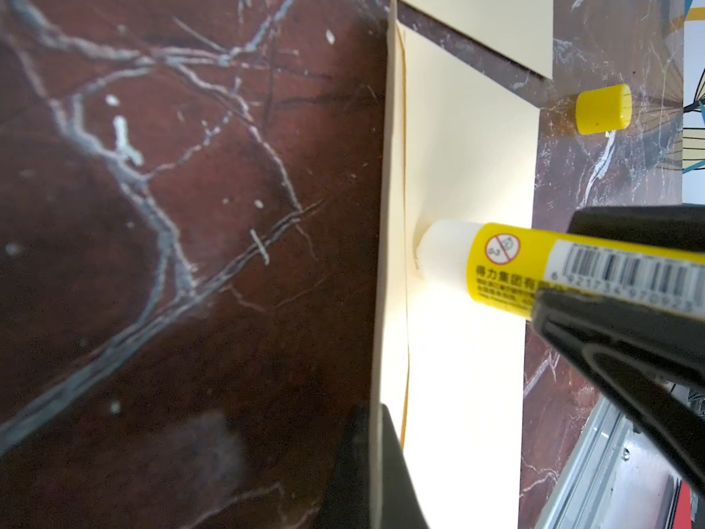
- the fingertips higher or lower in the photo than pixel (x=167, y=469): higher
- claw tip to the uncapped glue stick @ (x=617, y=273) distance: 72 mm
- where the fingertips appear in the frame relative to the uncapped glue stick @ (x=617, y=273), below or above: below
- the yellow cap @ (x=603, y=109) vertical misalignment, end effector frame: up: 54 mm
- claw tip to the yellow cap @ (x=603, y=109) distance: 219 mm
